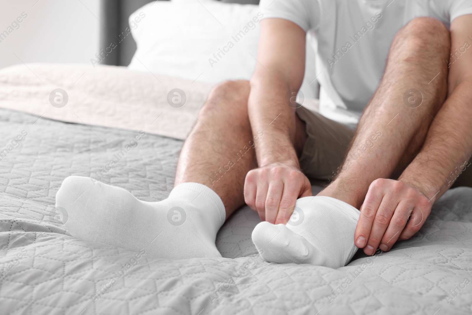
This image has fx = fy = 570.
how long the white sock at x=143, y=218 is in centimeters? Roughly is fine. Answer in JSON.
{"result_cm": 25}
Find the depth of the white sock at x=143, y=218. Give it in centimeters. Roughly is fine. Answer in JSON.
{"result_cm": 87}
